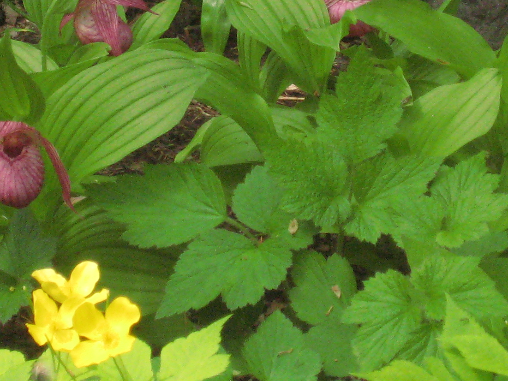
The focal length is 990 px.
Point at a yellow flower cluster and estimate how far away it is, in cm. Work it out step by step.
Pixel: (81, 317)
Opposite edges: (32, 276), (130, 349)
Apparent size = sqrt((130 - 32)^2 + (349 - 276)^2) = 122 px
Physical size: about 6.2 cm
Depth = focal length * physical size / apparent size = 990 * 6.2 / 122 = 50.3 cm
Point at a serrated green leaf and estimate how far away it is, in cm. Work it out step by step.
Pixel: (226, 271)
Opposite edges: (165, 290), (297, 241)
Apparent size = sqrt((297 - 165)^2 + (290 - 241)^2) = 141 px
Physical size: about 9.1 cm
Depth = focal length * physical size / apparent size = 990 * 9.1 / 141 = 63.9 cm
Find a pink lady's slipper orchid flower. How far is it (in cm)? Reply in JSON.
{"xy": [15, 164], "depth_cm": 69.5}
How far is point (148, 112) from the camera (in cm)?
74.3
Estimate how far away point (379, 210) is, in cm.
63.5
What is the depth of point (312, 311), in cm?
64.8
